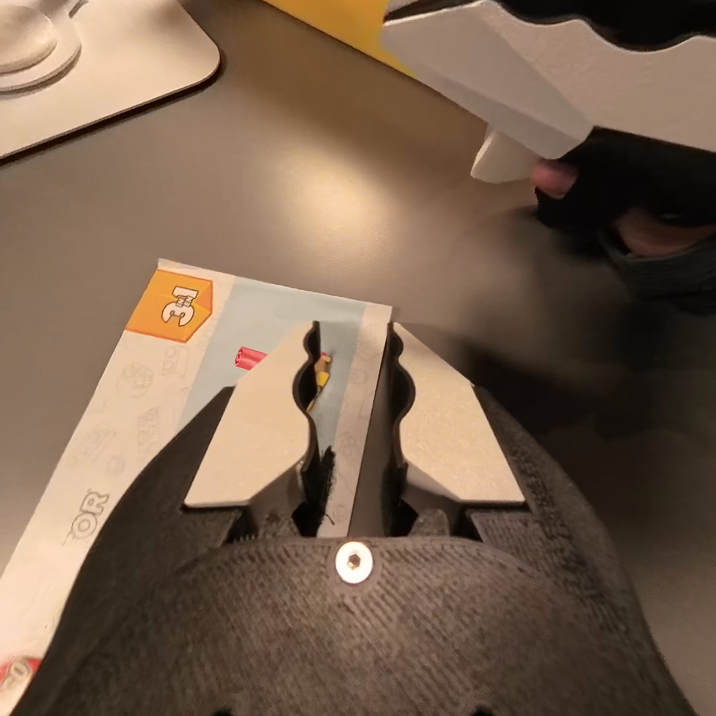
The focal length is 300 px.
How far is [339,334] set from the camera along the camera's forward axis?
155mm

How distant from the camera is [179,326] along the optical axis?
0.151 metres

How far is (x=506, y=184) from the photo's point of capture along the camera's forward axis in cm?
19.3

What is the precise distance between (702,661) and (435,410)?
0.541 feet

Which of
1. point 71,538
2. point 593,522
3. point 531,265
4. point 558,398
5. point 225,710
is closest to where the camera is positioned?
point 225,710

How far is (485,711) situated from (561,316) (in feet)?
0.576

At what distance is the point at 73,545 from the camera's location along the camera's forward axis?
12.0cm

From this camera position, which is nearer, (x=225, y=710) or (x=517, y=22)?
(x=225, y=710)

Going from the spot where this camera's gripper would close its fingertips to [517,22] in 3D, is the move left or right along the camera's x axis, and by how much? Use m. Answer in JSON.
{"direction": "right", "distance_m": 0.040}

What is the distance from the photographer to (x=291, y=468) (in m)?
0.069

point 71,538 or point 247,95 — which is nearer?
point 71,538

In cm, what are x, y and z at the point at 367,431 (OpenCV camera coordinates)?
(0.4, 3.5, 14.1)

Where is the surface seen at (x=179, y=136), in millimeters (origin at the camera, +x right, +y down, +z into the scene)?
(-111, -138, 187)

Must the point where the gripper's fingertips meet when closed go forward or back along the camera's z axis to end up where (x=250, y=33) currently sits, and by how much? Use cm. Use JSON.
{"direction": "forward", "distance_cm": 6.8}

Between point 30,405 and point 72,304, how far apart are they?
0.051m

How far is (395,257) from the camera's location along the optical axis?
17.1 cm

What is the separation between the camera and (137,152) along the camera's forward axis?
0.181 metres

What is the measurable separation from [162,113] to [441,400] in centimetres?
24.7

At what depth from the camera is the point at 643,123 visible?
0.263 feet

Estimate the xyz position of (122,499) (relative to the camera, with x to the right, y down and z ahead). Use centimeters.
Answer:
(-5.0, 3.0, 6.4)

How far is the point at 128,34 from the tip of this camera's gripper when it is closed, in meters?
0.266

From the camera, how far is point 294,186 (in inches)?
7.14

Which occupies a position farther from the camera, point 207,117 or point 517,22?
point 207,117

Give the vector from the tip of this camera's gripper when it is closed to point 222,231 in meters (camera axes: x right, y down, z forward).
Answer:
(-0.077, -0.056, 0.017)

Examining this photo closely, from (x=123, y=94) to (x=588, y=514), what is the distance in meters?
0.306

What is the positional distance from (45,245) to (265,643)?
0.217m

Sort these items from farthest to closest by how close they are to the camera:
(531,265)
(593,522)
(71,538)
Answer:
(531,265)
(71,538)
(593,522)
